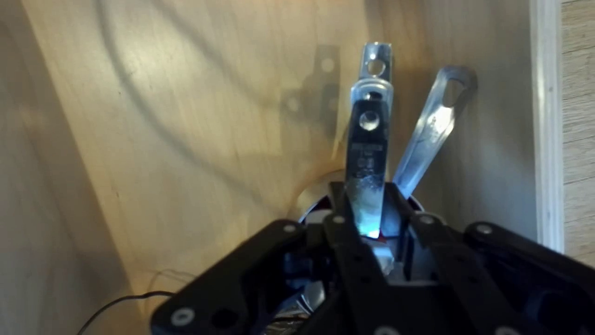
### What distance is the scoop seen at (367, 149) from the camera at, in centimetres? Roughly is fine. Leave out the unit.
15

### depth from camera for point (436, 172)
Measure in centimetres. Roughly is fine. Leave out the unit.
23

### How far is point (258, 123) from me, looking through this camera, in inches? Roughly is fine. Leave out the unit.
9

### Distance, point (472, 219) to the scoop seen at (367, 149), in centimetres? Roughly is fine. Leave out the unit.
9

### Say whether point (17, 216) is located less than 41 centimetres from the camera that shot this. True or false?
True.

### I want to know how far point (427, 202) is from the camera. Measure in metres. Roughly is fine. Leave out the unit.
0.24

